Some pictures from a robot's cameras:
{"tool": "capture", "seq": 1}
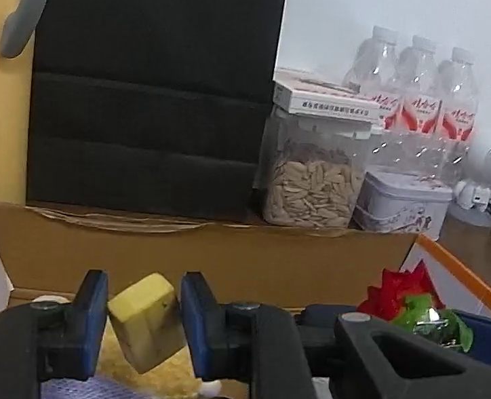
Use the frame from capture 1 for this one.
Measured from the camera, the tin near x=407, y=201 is 21.6 in away.
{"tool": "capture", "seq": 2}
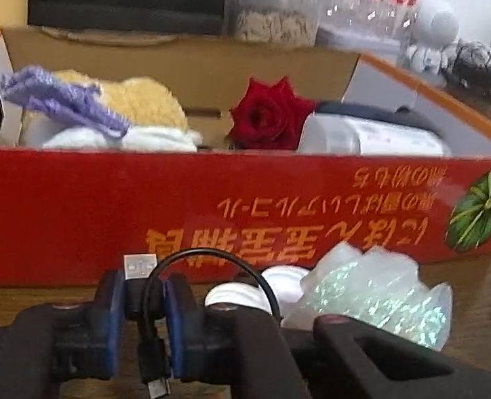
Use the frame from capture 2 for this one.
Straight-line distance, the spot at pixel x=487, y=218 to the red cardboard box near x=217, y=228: 6.8 in.
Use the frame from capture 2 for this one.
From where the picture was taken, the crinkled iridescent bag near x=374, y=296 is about 6.8 in away.
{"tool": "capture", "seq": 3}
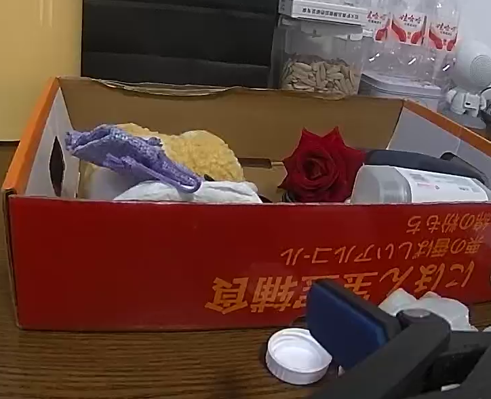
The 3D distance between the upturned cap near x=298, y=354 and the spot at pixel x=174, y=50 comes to 17.1 in.
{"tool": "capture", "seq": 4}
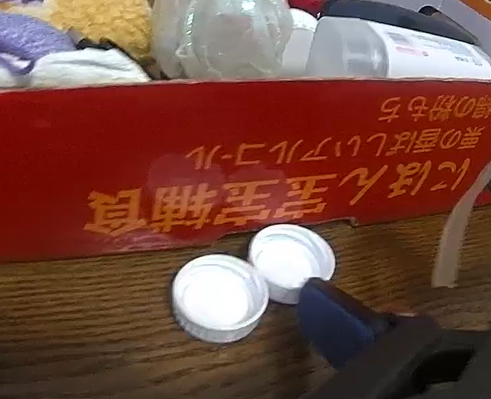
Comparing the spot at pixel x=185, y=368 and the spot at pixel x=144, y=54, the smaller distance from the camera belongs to the spot at pixel x=185, y=368.
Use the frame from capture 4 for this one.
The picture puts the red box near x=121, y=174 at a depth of 5.7 in.
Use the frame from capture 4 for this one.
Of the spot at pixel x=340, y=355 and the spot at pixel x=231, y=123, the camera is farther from the spot at pixel x=231, y=123.
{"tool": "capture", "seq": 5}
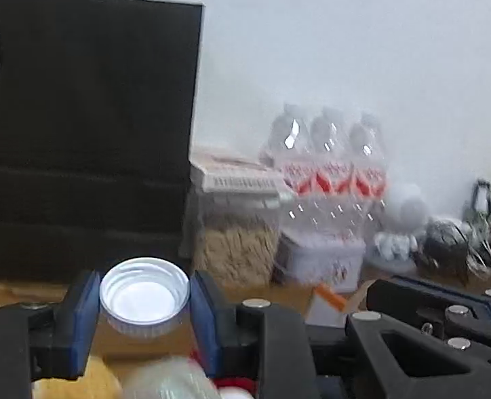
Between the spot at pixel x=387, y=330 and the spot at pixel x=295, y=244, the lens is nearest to the spot at pixel x=387, y=330.
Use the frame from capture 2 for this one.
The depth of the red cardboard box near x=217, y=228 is 8.6 in.
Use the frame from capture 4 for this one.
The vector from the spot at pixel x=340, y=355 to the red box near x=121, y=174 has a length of 3.1 in.
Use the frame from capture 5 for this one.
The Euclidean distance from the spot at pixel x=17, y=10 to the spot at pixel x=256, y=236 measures 14.7 in.
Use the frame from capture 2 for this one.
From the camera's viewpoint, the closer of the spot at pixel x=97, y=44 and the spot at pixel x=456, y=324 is the spot at pixel x=456, y=324.
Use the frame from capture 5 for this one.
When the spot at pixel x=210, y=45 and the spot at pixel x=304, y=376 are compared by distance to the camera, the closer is the spot at pixel x=304, y=376.
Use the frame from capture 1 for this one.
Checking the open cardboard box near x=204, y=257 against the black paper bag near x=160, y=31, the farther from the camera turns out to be the black paper bag.
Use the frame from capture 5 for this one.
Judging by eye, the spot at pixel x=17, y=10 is 18.9 in from the camera.
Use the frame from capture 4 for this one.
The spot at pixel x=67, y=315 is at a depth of 5.9 in.
